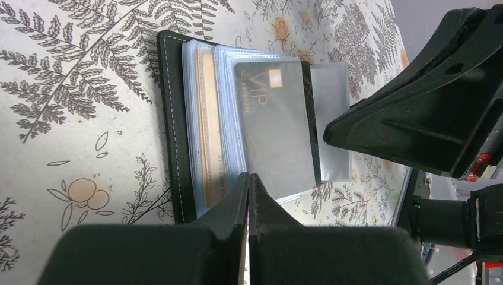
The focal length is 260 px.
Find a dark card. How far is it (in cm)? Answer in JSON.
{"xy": [269, 80], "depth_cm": 15.5}
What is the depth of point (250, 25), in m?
0.18
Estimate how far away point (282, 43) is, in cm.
20.8
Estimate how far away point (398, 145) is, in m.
0.16
